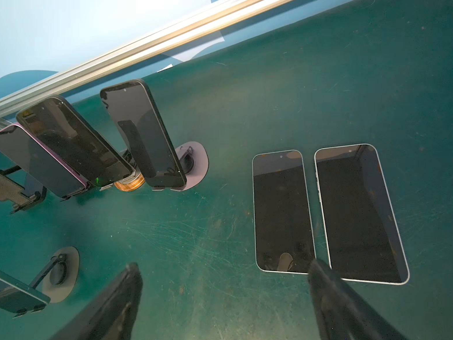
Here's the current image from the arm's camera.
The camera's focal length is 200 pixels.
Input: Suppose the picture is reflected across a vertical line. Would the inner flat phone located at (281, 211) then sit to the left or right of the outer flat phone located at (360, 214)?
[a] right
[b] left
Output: a
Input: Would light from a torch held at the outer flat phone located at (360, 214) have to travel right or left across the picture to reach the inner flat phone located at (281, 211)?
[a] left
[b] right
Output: a
